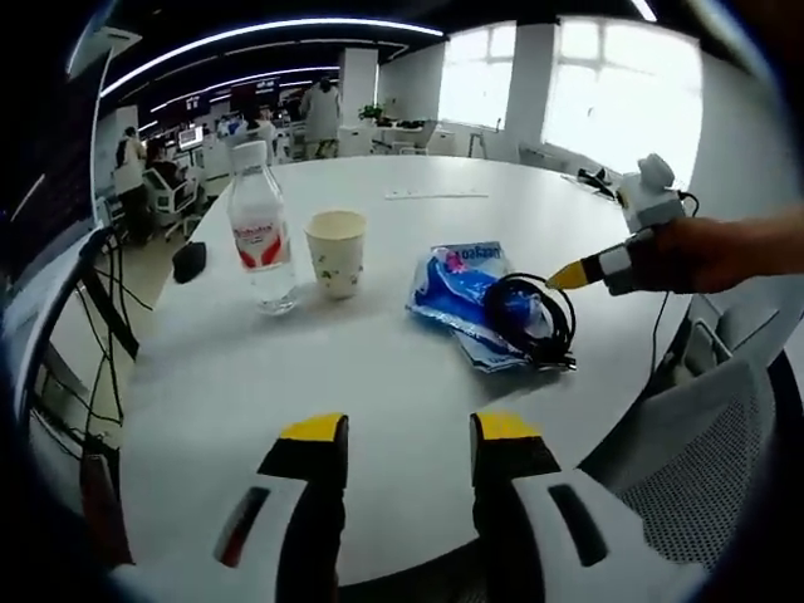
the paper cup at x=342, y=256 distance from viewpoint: 25.1 centimeters.
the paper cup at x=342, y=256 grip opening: 5.3 centimeters.
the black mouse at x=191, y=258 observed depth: 29.6 centimeters.
